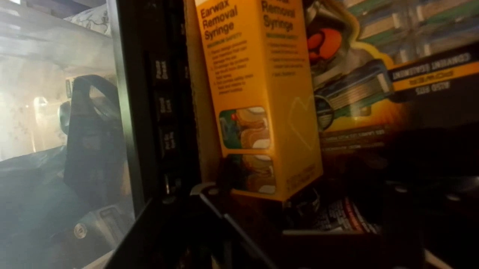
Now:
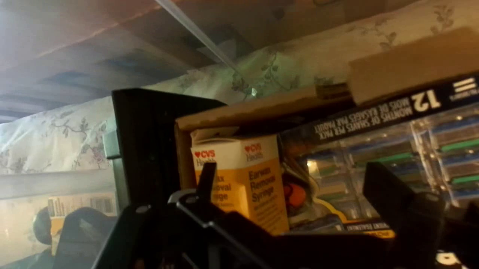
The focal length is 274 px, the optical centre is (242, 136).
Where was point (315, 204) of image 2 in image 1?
[353, 51]
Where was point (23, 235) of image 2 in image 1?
[52, 128]
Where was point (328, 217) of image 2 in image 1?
[369, 66]
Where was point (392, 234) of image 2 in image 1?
[456, 76]
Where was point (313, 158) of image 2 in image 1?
out of view
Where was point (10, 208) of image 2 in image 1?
[40, 103]
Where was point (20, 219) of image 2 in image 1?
[48, 113]
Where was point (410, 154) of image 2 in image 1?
out of view
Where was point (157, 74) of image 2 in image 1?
out of view
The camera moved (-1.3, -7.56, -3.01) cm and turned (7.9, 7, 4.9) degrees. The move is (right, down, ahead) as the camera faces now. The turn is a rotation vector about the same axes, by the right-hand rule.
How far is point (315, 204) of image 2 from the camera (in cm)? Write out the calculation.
Match in image 1: (353, 51)
Lens distortion: small
Corrected for the turn = (353, 51) rotated by (-7.9, -7, -4.9) degrees = (307, 86)
Disparity in y = 86 - 204 = -118 px
Pixels from centre = 86 - 136 = -50 px
Depth = (focal length * move down - pixels from centre * move ahead) / disparity = (274 * (-7.56) - (-50) * (-3.01)) / (-118) = (-2071.44 - 150.5) / (-118) = -2221.94 / (-118) = 18.8 cm
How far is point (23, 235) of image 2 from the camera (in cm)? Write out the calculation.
Match in image 1: (52, 128)
Lens distortion: small
Corrected for the turn = (52, 128) rotated by (-7.9, -7, -4.9) degrees = (-3, 187)
Disparity in y = 187 - 235 = -48 px
Pixels from centre = 187 - 136 = 51 px
Depth = (focal length * move down - pixels from centre * move ahead) / disparity = (274 * (-7.56) - 51 * (-3.01)) / (-48) = (-2071.44 - (-153.51)) / (-48) = -1917.93 / (-48) = 40.0 cm
